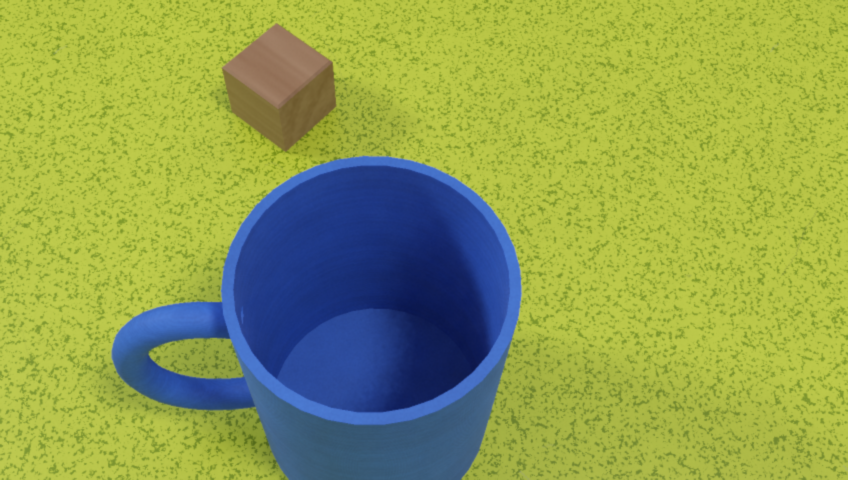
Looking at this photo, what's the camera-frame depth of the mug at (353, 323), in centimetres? 33.6 cm from the camera.
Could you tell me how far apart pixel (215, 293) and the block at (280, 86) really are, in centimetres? Estimated: 8.1 cm.
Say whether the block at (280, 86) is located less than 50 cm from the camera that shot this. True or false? true
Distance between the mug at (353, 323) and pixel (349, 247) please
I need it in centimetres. Estimated: 4.8 cm.
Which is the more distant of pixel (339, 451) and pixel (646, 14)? Probably pixel (646, 14).
